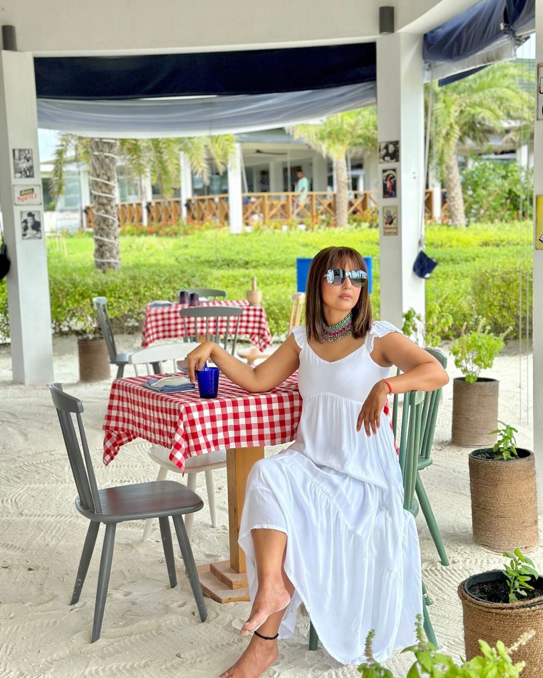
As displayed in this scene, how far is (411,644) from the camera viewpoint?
8.45ft

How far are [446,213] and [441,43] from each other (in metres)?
14.3

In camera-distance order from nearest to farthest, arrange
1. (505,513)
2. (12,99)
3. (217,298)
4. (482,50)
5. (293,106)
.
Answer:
(505,513)
(482,50)
(12,99)
(293,106)
(217,298)

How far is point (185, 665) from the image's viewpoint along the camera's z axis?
266cm

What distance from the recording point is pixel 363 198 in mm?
20109

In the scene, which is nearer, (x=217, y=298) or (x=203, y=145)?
(x=217, y=298)

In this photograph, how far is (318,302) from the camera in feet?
9.52

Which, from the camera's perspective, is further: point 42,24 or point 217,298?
point 217,298

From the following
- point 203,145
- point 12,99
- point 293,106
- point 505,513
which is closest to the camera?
point 505,513

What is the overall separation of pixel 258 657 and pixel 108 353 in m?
5.22

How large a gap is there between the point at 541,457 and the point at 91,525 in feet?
6.96

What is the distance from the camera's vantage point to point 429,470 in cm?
479

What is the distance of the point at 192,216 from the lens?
20.3 meters

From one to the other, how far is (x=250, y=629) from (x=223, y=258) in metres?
12.0

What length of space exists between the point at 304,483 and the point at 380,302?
4.57m

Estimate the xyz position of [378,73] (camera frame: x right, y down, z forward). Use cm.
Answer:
(88, -219, 679)

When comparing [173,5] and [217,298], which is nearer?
[173,5]

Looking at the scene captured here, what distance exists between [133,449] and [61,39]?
381cm

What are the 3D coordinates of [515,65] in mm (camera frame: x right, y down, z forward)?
(4758, -5336, 16031)

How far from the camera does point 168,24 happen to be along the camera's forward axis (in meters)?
7.00

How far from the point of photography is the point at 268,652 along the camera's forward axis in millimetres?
2518

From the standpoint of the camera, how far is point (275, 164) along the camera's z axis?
24.4m

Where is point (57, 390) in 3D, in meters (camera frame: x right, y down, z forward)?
(-0.76, 0.18, 2.90)
